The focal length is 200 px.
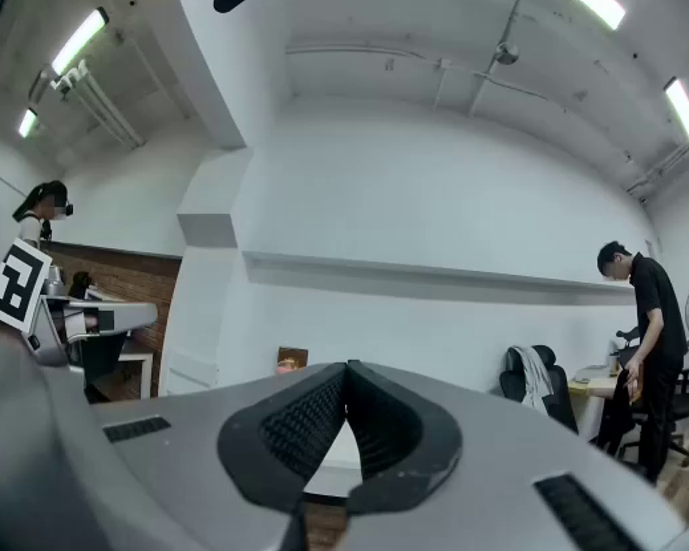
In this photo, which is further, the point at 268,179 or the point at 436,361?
the point at 268,179

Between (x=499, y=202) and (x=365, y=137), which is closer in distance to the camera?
(x=499, y=202)

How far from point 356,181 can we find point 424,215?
46.3 centimetres

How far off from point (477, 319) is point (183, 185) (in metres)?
2.348

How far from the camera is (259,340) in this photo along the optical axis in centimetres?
108.9

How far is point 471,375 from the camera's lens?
990 millimetres

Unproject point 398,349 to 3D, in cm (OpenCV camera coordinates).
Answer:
(29.6, 41.1, 105.4)

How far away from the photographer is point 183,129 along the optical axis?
5.028 ft

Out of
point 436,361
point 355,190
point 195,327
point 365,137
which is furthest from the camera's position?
point 365,137

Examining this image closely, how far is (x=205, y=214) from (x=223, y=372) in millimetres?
843

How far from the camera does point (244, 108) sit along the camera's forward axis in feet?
2.999

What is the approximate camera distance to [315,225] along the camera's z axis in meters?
1.085

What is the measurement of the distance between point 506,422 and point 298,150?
5.154 ft

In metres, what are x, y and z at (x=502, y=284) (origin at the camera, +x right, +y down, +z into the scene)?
(1.034, 0.075, 1.114)

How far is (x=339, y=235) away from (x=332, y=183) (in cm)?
36.5

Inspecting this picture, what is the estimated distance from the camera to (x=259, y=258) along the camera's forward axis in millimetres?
1156

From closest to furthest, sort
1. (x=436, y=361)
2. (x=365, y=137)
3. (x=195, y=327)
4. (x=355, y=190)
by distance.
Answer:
(x=195, y=327), (x=436, y=361), (x=355, y=190), (x=365, y=137)

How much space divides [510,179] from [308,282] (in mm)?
1639

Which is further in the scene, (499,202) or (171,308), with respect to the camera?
(499,202)

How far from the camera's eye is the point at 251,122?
1.031 metres

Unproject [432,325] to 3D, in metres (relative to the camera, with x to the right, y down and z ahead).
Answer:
(0.497, 0.293, 1.079)

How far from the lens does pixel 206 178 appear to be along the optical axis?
1004mm

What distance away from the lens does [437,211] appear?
3.554 ft
